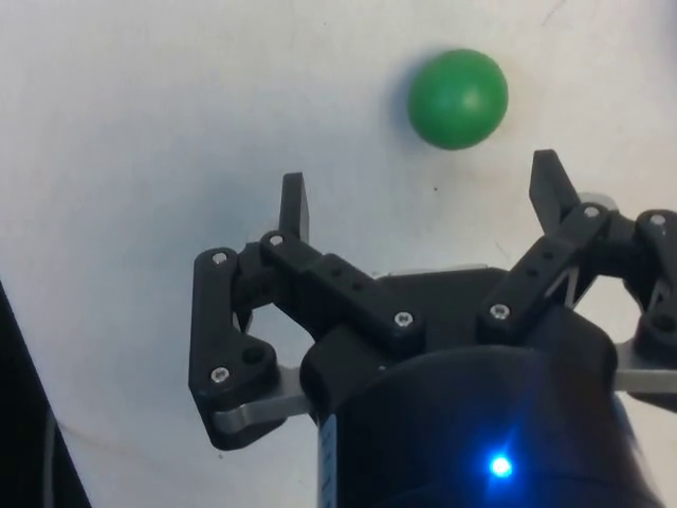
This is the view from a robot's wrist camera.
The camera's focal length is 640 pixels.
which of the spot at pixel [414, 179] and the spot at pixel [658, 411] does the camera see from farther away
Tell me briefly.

The farther one is the spot at pixel [658, 411].

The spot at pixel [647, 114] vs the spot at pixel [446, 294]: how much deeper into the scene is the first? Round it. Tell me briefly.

17 centimetres more distance.

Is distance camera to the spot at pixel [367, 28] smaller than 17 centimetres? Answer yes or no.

No.

